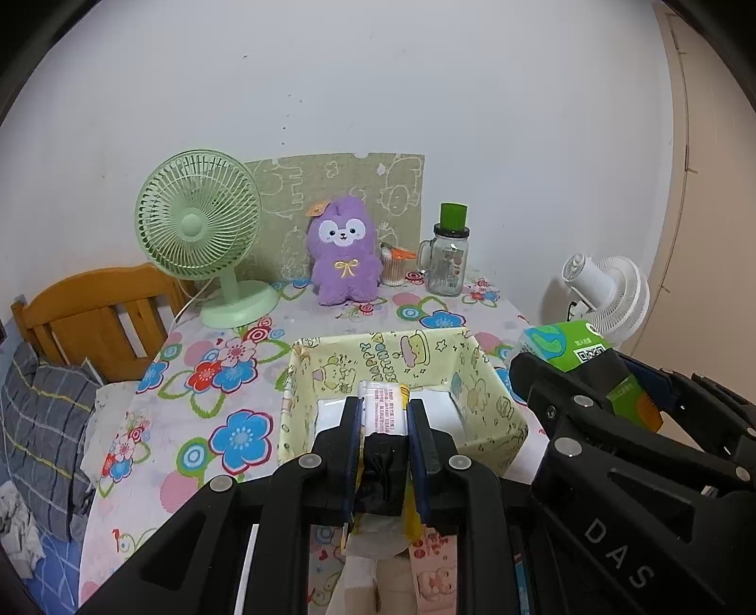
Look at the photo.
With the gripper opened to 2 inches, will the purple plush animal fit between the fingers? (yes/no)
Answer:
No
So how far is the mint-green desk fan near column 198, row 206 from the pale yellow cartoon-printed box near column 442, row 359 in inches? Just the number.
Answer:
15
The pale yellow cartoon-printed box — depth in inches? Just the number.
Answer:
13
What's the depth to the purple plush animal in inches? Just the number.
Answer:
21
